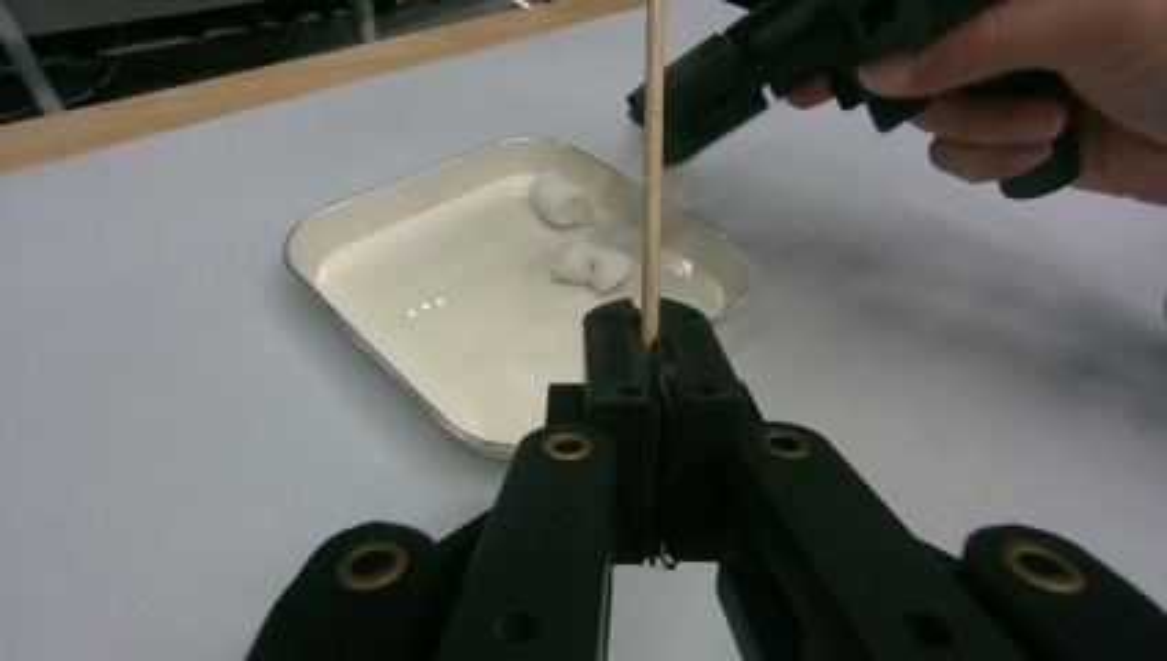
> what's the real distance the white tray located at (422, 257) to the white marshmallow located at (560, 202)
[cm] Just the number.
6.8
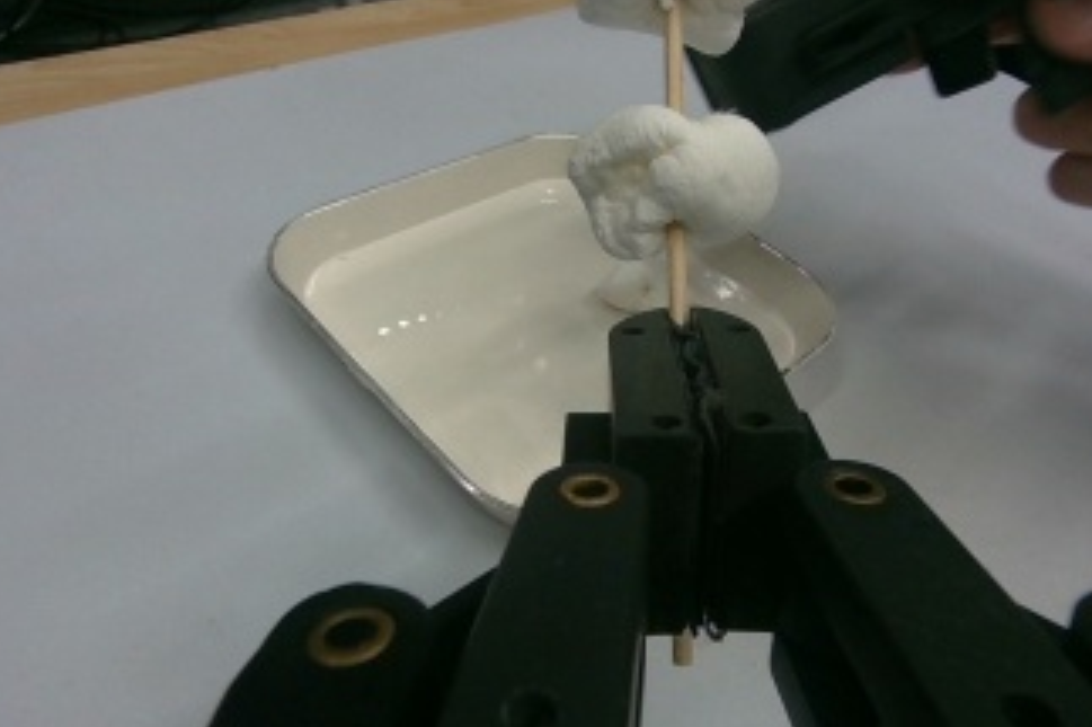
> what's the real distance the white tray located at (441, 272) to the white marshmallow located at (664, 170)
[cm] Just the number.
18.8
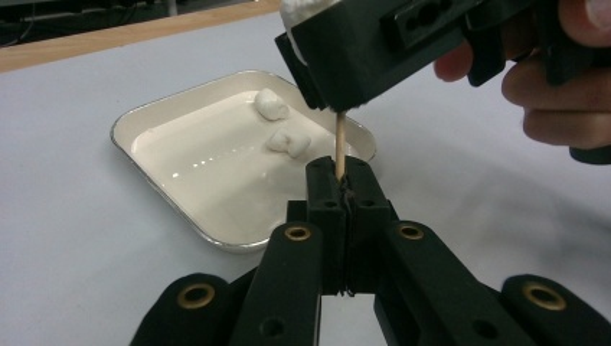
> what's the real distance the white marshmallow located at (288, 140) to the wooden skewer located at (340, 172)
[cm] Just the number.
15.5
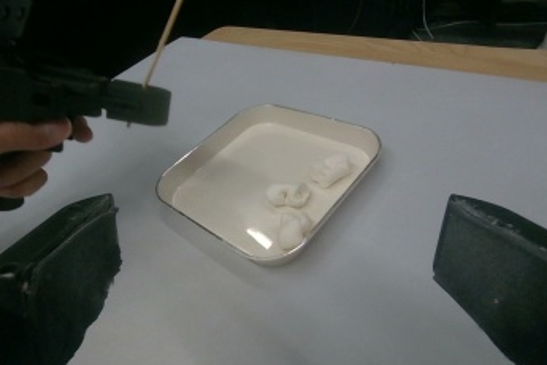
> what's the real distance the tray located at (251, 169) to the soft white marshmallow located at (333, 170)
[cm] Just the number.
7.6
